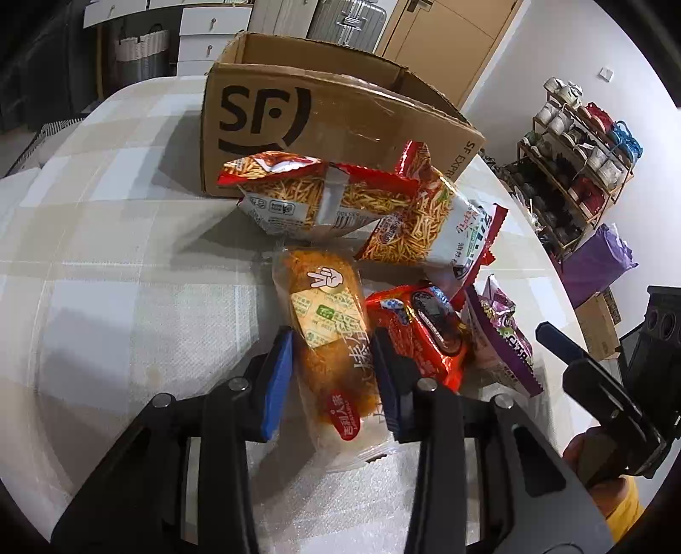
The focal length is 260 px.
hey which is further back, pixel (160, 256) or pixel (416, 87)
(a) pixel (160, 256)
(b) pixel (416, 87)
(b) pixel (416, 87)
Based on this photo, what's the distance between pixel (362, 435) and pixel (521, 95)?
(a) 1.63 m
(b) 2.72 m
(b) 2.72 m
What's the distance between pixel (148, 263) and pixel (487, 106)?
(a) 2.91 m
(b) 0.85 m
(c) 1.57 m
(a) 2.91 m
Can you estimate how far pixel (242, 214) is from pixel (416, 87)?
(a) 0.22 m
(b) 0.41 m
(a) 0.22 m
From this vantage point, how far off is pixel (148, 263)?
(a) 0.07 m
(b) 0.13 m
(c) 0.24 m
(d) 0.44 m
(b) 0.13 m
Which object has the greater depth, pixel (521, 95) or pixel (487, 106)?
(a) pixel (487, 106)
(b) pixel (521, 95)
(a) pixel (487, 106)
